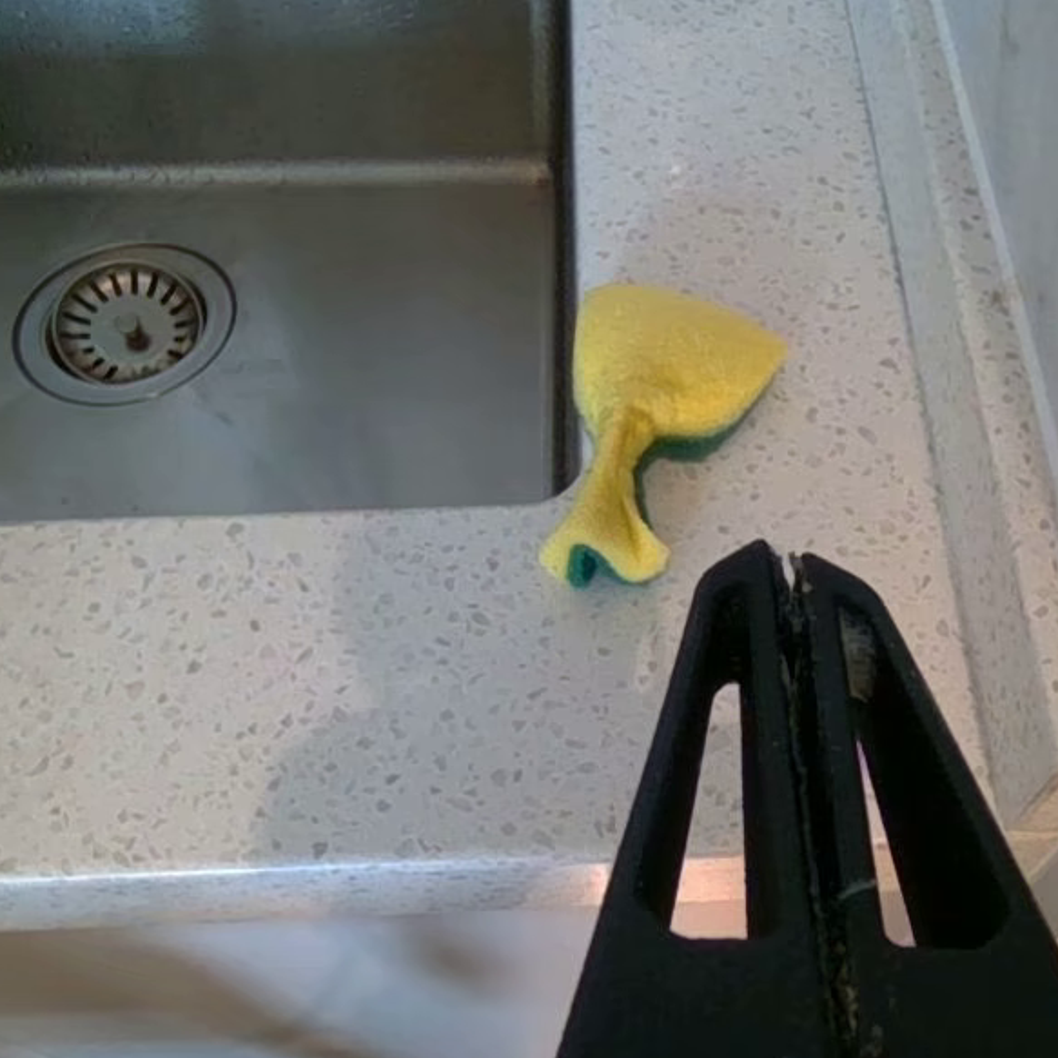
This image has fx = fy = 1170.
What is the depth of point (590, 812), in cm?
25.4
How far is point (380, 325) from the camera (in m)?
0.620
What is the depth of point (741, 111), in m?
0.373
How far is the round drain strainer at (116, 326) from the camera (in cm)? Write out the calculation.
Physical size ≈ 11.2 cm
Opposite edges: (16, 348), (230, 301)
Size in the image = sqrt((230 - 16)^2 + (348 - 301)^2) = 219 px
Depth = focal length * physical size / size in the image = 1170 * 11.2 / 219 = 59.8 cm
